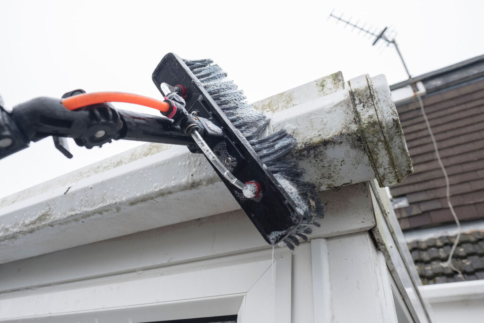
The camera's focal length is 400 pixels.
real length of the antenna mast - 1.19m
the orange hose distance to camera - 0.50m
